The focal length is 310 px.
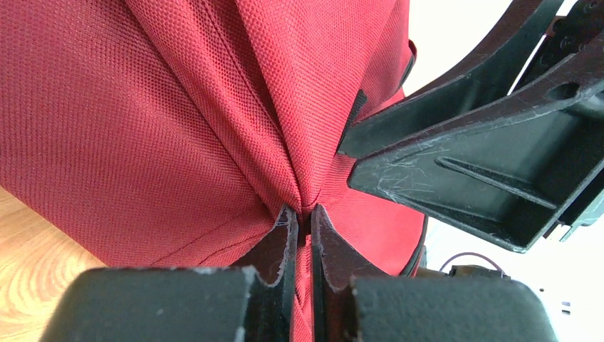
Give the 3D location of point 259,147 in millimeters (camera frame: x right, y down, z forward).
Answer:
(-20, -11, 126)

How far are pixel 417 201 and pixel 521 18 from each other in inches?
3.93

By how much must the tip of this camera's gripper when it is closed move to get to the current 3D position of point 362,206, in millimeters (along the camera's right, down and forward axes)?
(44, 8, 91)

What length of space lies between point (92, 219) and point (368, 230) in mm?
190

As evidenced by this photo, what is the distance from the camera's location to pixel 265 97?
0.12 metres

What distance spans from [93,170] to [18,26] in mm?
57

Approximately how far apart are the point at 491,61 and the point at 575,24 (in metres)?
0.03

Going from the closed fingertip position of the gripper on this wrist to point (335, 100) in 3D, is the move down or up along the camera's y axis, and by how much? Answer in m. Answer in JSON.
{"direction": "up", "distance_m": 0.051}

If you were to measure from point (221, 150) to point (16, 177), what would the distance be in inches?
3.14

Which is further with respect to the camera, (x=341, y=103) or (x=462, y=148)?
(x=341, y=103)

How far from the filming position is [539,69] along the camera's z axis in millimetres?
142

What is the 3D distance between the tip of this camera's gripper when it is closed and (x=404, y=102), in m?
0.07

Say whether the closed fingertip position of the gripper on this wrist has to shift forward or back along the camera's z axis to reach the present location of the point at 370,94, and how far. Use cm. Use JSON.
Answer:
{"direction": "forward", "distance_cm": 4.5}

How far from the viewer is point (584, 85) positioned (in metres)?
0.10

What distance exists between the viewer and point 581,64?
10.5 cm

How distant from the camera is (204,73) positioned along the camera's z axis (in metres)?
0.11

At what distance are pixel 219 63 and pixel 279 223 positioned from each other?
2.48 inches

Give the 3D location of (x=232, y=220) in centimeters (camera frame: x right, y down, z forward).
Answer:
(-3.9, 2.4, 16.1)

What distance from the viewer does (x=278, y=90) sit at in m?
0.12

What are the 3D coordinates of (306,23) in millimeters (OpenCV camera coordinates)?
(0, -59, 120)

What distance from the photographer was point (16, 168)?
0.12 meters

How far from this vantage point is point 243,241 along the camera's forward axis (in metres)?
0.16

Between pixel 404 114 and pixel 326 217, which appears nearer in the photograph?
pixel 326 217

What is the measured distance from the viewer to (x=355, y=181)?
0.13 meters

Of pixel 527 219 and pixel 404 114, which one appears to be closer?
pixel 527 219
